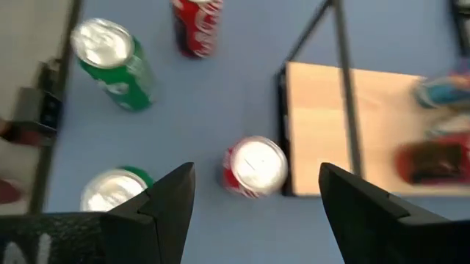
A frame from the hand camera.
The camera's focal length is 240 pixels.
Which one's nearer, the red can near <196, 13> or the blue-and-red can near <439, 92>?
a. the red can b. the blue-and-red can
a.
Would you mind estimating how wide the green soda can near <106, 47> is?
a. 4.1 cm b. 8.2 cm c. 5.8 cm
c.
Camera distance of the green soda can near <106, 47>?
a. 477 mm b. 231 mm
b.
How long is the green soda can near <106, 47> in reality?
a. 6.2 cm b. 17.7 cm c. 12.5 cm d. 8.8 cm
c.
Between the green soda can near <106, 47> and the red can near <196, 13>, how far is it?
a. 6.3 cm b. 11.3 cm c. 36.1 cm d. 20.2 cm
b.
